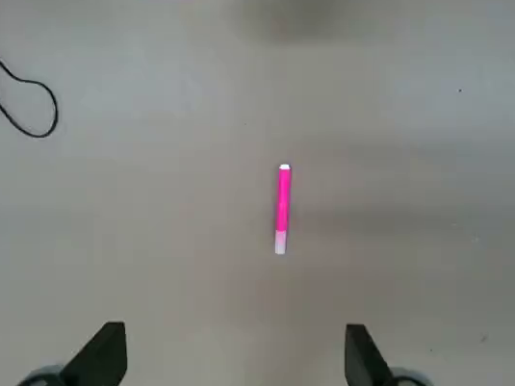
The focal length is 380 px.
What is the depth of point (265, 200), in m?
0.549
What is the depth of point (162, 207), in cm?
55.2
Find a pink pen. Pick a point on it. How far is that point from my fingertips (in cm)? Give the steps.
Where the fingertips would meet: pixel (238, 329), depth: about 15.6 cm
Pink pen: pixel (282, 208), depth: about 54.2 cm
Ahead = object depth - fingertip depth = 54.2 - 15.6 = 38.6 cm
Right of the fingertips: about 4.4 cm
Down from the fingertips: about -5.1 cm
Distance = sqrt(ahead^2 + right^2 + down^2) = sqrt(38.6^2 + 4.4^2 + (-5.1)^2) = 39.2 cm
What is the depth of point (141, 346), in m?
0.607
